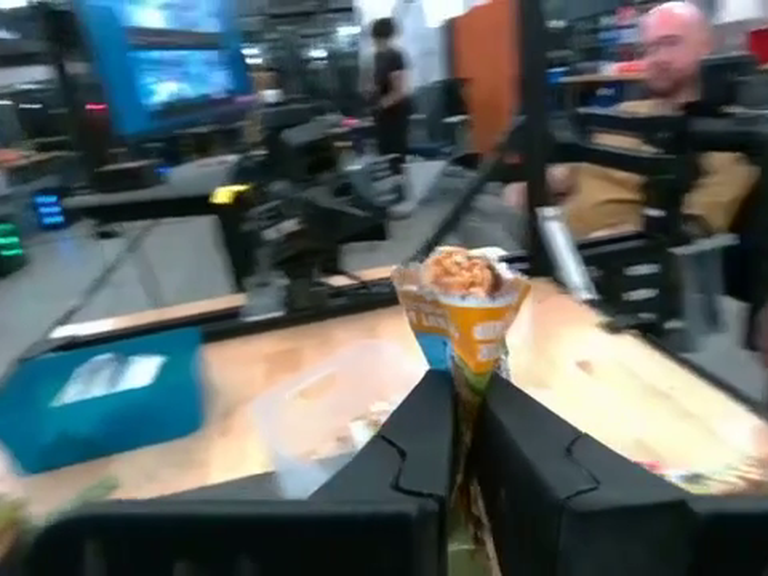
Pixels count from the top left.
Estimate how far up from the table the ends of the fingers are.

24.6 centimetres.

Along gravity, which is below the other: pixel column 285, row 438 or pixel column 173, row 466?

Pixel column 173, row 466.

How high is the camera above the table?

30.8 centimetres.

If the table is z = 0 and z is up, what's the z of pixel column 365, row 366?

6.2 centimetres.

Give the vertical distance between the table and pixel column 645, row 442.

0.0 centimetres.

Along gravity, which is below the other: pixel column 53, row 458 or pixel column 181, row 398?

Pixel column 53, row 458.

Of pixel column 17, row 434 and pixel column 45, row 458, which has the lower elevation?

Pixel column 45, row 458.

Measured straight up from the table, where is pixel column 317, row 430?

4.0 centimetres.

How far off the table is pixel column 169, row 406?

3.9 centimetres.

